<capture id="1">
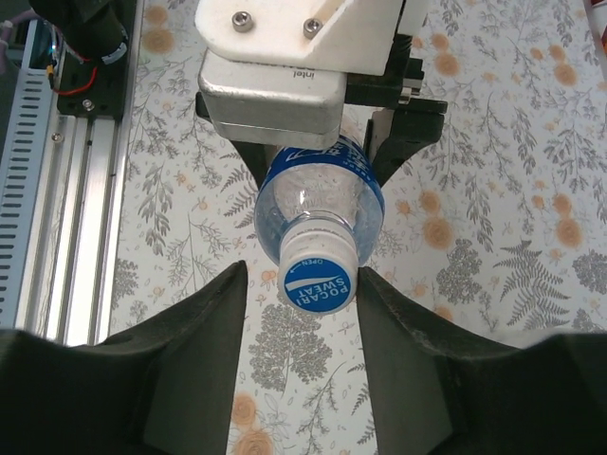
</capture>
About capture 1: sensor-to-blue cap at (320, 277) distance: 0.13m.
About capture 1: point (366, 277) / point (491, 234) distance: 0.42m.
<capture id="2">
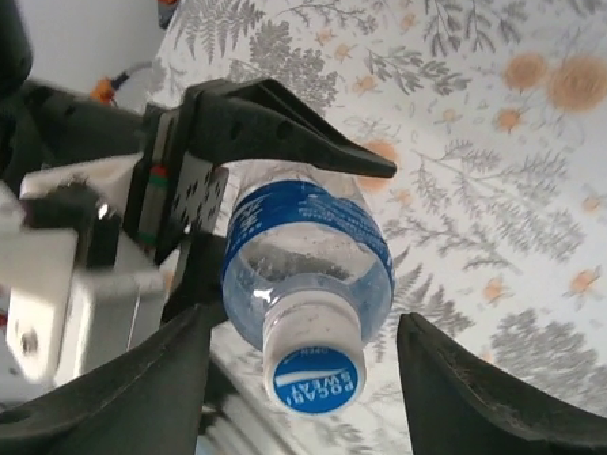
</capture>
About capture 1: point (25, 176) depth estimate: 0.41m.
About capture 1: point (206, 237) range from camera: 0.42m.
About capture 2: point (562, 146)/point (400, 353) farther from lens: Point (562, 146).
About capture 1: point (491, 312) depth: 0.46m.
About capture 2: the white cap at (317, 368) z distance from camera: 0.14m.
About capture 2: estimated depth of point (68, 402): 0.08m.
